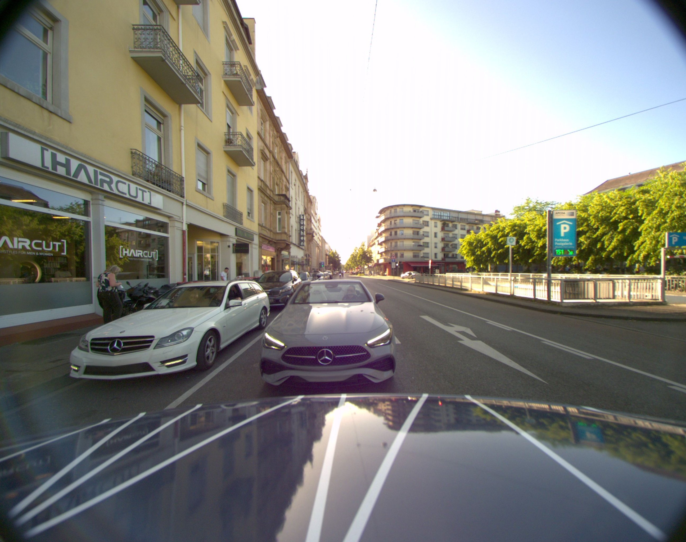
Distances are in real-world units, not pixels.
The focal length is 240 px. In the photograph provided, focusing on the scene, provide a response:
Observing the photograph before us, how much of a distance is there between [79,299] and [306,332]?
23.6ft

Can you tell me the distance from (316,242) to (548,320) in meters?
54.2

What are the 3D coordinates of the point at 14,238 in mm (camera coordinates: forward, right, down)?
(8743, -11956, -1260)

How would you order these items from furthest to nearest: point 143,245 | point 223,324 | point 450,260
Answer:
point 450,260
point 143,245
point 223,324

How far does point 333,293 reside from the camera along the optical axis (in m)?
4.59

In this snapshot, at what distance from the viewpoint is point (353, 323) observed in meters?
3.54

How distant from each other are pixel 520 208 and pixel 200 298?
53.4 metres

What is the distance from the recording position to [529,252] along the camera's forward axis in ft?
88.5

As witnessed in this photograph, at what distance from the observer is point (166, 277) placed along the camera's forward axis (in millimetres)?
9572

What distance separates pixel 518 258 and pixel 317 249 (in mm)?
46286

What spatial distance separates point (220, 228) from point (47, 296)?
812cm

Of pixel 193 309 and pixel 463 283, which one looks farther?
pixel 463 283

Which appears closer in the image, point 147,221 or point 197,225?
point 147,221

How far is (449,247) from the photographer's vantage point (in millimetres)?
65322

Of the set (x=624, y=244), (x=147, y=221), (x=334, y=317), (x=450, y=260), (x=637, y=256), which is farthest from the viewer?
(x=450, y=260)

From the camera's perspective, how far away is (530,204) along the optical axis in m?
42.2

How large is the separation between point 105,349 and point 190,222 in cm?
885

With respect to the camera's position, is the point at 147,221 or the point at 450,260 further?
the point at 450,260

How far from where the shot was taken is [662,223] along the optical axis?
1414 centimetres

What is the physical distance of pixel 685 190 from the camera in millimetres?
12957

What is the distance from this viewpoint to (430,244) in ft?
210

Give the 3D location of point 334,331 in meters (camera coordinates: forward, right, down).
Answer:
(3.24, -0.13, 0.78)

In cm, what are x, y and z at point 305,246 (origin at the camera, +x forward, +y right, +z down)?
(4432, -714, -493)
